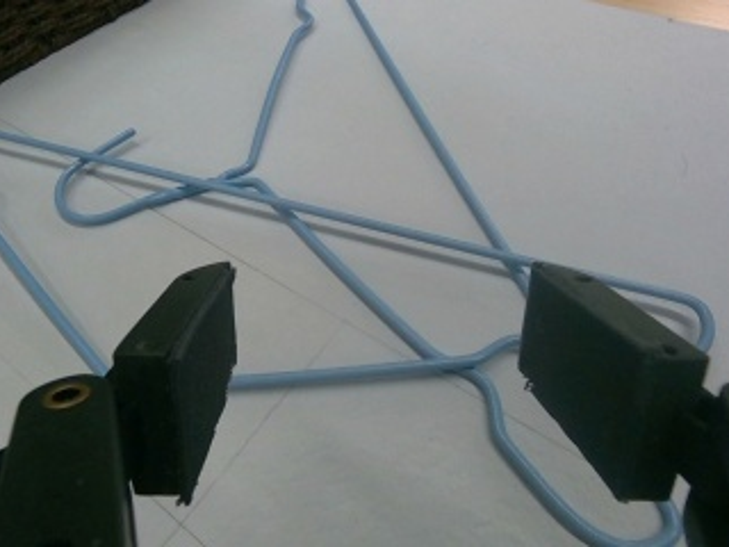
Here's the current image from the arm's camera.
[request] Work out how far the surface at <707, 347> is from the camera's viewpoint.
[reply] 0.191 metres
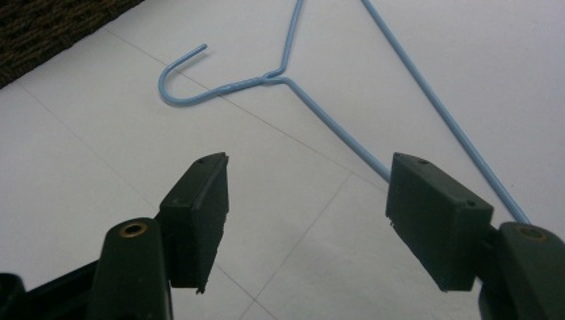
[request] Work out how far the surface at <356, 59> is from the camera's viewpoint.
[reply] 0.235 metres
